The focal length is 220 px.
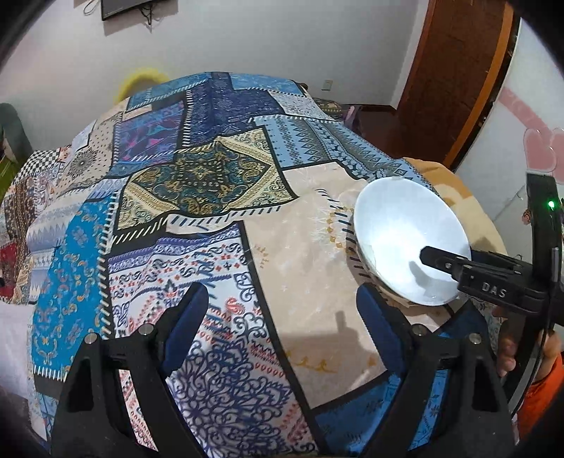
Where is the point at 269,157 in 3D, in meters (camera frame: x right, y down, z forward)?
(-0.020, -0.110, 0.325)

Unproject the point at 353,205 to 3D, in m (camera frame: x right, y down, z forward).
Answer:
(0.078, -0.025, 0.229)

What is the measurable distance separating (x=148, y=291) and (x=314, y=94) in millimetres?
1680

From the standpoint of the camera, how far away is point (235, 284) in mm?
179

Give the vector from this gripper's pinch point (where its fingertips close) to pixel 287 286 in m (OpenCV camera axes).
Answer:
(0.004, 0.016, 0.051)

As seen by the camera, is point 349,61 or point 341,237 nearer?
point 341,237

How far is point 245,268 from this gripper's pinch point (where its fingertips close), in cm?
6.6

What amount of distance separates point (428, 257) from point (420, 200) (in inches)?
2.93

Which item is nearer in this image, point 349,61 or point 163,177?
point 163,177

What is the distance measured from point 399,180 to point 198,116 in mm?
386

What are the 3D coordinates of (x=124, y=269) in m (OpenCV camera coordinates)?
(-0.165, 0.044, 0.179)

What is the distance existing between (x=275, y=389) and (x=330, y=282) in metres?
0.104

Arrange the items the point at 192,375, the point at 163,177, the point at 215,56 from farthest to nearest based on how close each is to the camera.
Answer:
the point at 215,56 → the point at 163,177 → the point at 192,375

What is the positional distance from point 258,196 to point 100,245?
21.4 cm

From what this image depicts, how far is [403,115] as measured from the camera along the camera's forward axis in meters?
1.638

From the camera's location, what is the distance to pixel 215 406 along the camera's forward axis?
11.2 centimetres

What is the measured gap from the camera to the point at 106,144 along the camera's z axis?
365mm

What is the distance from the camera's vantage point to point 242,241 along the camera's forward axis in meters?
0.201

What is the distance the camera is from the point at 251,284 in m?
0.180

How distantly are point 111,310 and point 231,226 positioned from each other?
160 millimetres

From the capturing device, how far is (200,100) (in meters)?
0.409

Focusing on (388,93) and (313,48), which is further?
(388,93)

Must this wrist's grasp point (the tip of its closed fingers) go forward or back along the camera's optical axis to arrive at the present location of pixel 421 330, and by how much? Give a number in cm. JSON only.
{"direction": "back", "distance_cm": 6.3}

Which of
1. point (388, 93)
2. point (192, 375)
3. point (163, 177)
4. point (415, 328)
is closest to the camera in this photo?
point (415, 328)

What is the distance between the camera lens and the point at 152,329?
0.222 ft

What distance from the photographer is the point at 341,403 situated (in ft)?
0.386

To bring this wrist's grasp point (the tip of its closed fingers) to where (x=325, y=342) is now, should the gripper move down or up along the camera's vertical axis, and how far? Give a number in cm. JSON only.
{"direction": "down", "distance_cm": 5.8}
